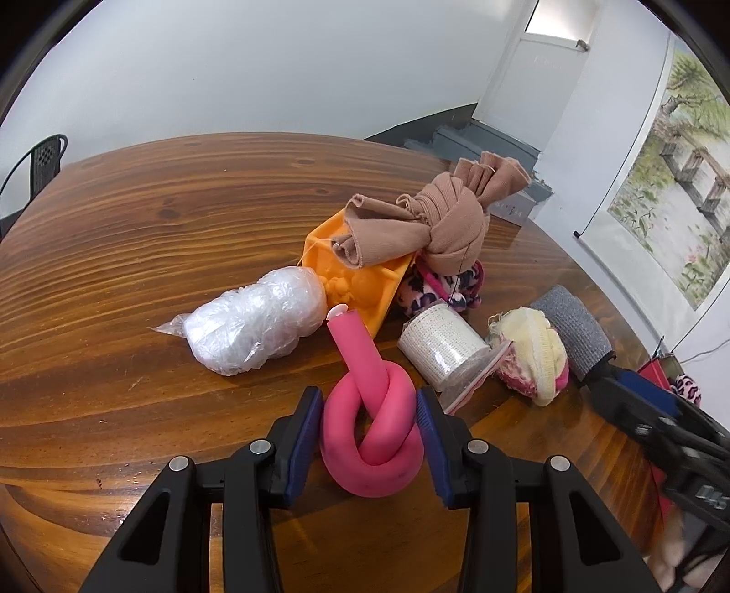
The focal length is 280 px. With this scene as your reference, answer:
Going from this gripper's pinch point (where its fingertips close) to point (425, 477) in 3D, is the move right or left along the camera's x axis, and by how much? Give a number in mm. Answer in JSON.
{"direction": "right", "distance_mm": 29}

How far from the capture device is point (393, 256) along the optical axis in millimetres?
135

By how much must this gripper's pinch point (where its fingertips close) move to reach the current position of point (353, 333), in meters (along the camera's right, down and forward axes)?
(-0.007, -0.029, -0.008)

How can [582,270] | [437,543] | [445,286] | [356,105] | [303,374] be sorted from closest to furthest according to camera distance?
1. [437,543]
2. [303,374]
3. [445,286]
4. [582,270]
5. [356,105]

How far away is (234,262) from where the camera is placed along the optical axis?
18.7cm

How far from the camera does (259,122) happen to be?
1251mm

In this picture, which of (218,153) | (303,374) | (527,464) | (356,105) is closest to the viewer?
(527,464)

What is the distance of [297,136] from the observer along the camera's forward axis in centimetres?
46.6

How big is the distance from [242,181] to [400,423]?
31.0 centimetres

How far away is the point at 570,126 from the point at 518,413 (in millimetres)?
1693

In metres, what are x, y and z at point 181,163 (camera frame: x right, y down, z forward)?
(-0.265, -0.223, 0.284)

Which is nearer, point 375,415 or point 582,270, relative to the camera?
point 375,415

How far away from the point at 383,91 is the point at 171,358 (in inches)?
75.26

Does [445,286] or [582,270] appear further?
[582,270]

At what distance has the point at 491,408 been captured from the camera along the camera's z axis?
6.44 inches

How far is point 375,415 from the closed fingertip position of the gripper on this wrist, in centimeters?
1.4

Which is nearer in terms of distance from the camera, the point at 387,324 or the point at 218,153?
the point at 387,324

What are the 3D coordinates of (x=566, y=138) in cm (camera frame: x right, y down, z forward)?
(107.9, -99.8, 100.5)

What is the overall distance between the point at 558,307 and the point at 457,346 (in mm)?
144

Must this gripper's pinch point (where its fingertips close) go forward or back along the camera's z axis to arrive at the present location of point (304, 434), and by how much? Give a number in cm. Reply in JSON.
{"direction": "back", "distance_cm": 4.3}

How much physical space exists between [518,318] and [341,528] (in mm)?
158

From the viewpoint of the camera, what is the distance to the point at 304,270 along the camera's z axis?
13.7cm

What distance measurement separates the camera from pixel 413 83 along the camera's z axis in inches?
52.03

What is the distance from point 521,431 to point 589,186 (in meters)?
1.50

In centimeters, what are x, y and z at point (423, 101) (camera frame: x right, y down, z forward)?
(36.5, -148.6, 144.8)

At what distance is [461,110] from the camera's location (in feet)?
5.11

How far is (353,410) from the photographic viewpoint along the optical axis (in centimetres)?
11.7
